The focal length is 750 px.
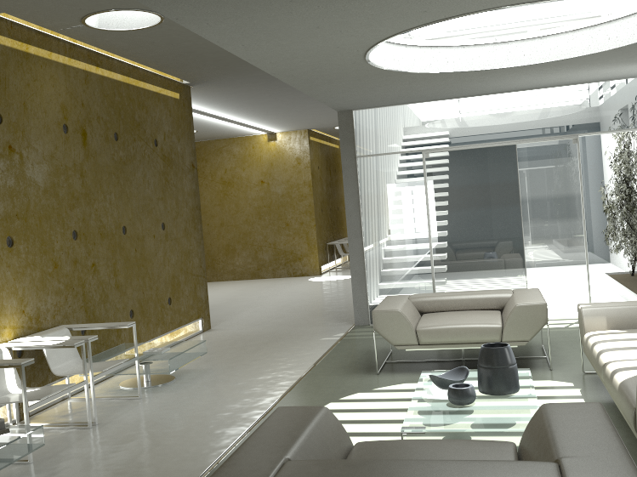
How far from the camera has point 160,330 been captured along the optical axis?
8.66m

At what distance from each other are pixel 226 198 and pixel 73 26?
10.8m

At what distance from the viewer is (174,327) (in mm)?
9061

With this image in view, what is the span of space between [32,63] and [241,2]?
3.11 m

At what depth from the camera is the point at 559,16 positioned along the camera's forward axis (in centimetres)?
650

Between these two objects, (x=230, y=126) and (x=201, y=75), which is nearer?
(x=201, y=75)

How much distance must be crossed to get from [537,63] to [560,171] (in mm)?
2115

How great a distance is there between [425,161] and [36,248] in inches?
189

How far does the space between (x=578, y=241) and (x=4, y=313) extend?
629 centimetres

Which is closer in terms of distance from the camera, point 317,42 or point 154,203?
point 317,42

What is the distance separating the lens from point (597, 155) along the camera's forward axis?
1460 centimetres

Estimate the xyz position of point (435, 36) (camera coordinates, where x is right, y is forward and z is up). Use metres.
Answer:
(1.06, 6.87, 1.83)

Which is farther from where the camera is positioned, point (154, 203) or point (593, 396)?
point (154, 203)

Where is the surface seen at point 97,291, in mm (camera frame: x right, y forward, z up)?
(-2169, 7324, -517)

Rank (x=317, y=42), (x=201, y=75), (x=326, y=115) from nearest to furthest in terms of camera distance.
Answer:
(x=317, y=42) < (x=201, y=75) < (x=326, y=115)

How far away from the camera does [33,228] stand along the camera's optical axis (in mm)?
6346

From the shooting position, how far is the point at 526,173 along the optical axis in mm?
8962

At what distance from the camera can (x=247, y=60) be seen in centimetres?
582

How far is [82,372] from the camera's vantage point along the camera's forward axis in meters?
5.92

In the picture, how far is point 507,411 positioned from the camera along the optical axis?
4.60 meters

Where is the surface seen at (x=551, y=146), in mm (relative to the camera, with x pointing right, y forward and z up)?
(2709, 8887, 1071)

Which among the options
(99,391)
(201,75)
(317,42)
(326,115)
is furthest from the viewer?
(326,115)

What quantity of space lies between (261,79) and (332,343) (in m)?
3.80
